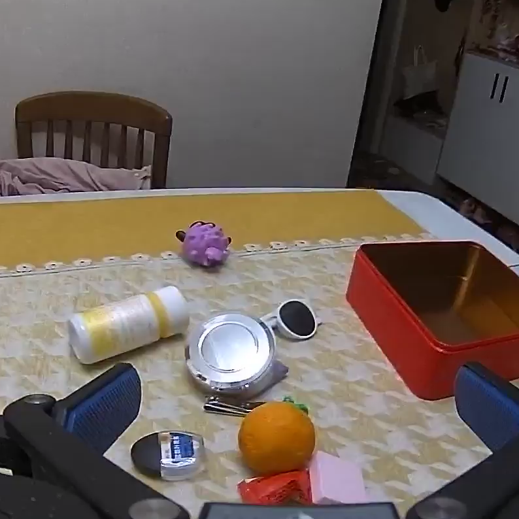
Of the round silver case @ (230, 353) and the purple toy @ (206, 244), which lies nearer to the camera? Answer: the round silver case
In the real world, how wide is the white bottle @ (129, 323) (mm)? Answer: It measures about 45 millimeters.
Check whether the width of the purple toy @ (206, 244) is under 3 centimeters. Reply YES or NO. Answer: NO
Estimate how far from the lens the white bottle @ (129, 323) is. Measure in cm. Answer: About 39.9 centimeters.
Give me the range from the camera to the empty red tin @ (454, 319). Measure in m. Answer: I'd say 0.562 meters.
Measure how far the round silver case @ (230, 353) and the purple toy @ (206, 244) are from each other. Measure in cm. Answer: It comes to 18.2 centimeters.
